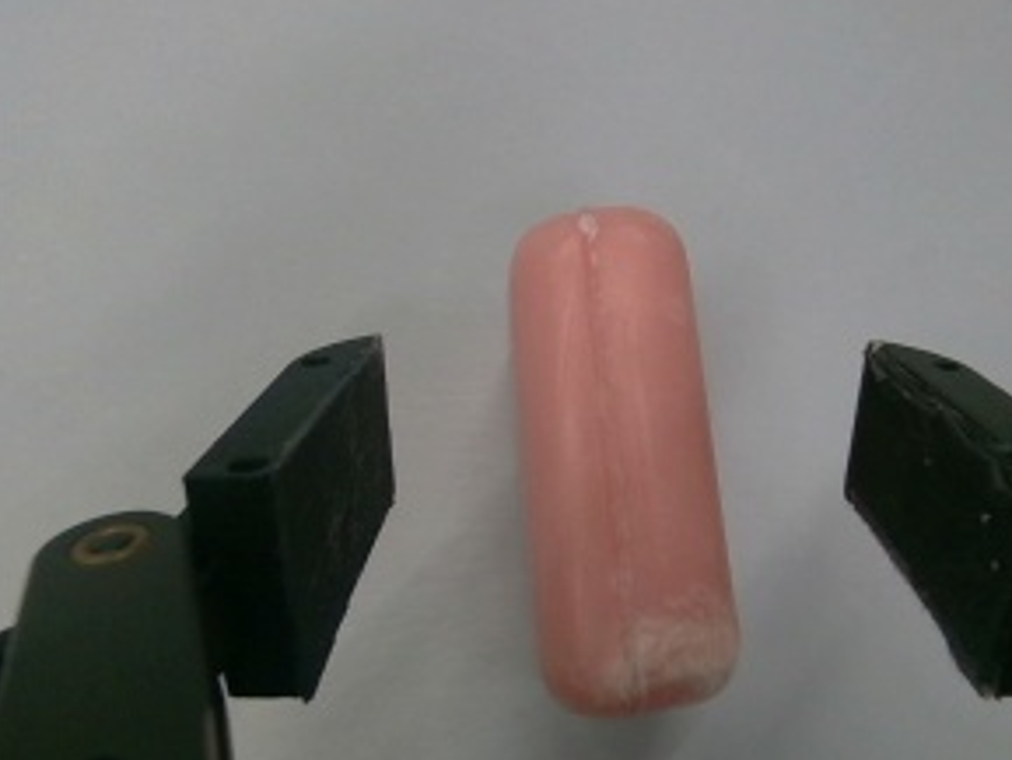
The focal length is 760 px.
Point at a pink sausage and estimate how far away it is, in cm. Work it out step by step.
Pixel: (621, 464)
Edge pixels: (599, 207), (645, 713)
Span in the image = √((645 − 599)² + (713 − 207)²) = 508 px
Real span ≈ 7.6 cm
Depth = focal length × real span ÷ span in the image = 760 × 7.6 ÷ 508 = 11.4 cm
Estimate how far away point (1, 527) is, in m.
0.15
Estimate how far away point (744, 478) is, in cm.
16.4
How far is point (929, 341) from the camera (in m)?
0.17
